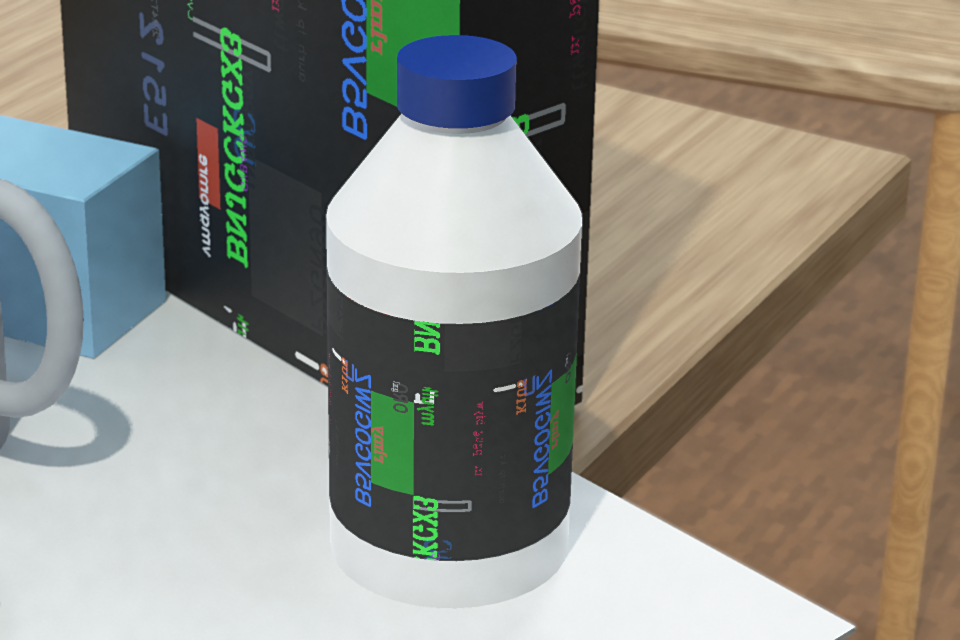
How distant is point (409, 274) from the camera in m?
0.617

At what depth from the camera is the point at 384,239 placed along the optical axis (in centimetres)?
62.1

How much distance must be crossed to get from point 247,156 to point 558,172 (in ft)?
0.343

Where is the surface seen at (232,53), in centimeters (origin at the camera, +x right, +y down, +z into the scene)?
(-7.5, -8.0, 74.8)

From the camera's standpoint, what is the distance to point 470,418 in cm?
63.5

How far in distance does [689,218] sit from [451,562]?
0.261 meters

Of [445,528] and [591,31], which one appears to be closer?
[445,528]

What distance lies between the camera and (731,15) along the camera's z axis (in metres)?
1.696

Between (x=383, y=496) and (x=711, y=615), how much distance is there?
0.306 feet

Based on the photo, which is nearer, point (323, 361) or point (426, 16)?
point (426, 16)

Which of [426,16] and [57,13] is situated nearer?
[426,16]

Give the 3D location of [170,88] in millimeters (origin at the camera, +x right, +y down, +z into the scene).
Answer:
(-97, -73, 780)

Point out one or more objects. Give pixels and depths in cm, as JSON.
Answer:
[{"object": "bottle", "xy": [452, 342], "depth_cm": 62.4}]

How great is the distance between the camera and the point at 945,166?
5.385ft

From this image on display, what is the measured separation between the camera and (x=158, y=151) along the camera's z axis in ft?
2.587

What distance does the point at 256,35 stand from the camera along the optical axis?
0.736 metres

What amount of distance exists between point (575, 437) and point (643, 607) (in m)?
0.093

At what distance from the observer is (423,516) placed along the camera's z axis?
0.649 m
